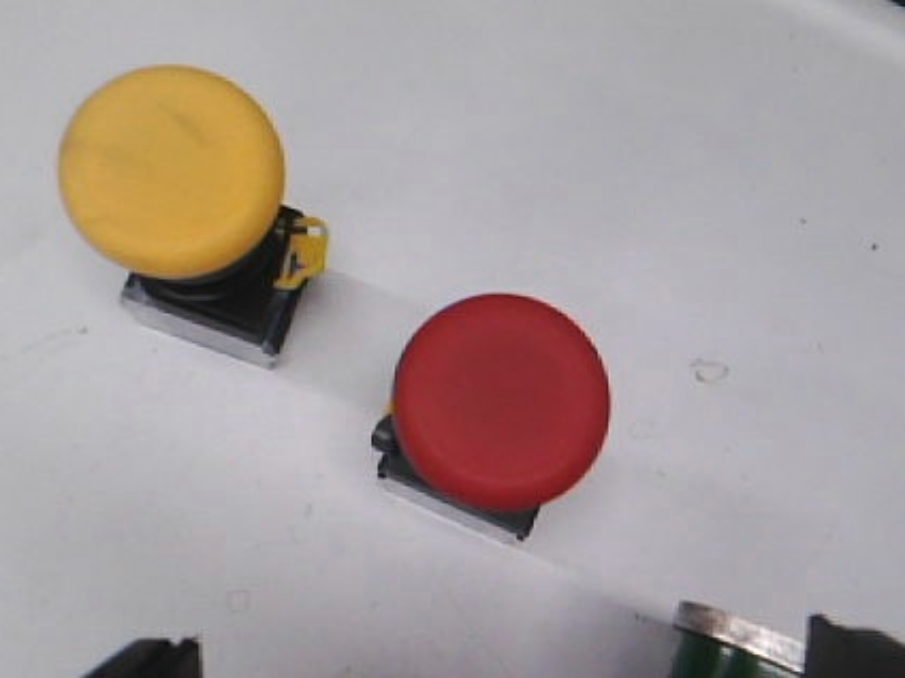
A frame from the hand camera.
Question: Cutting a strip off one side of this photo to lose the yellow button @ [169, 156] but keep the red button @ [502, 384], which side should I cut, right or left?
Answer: left

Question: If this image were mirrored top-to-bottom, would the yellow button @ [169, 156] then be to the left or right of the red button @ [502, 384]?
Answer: left

